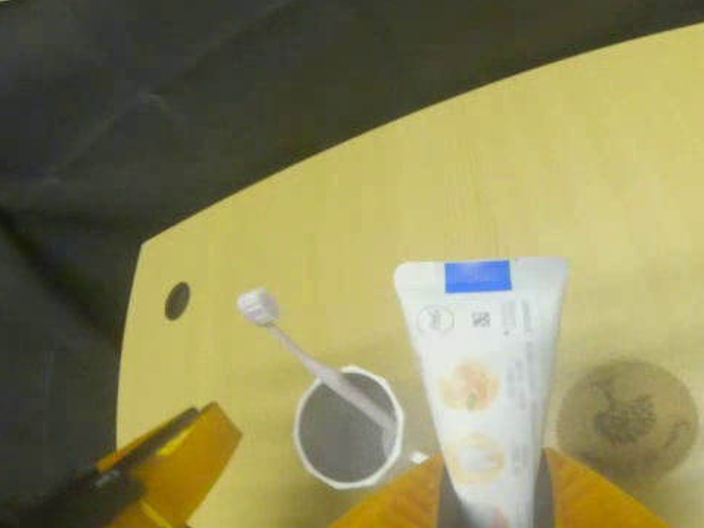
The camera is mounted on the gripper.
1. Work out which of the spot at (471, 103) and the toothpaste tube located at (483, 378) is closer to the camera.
toothpaste tube located at (483, 378)
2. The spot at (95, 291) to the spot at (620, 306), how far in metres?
0.960
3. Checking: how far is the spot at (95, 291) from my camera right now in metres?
0.914
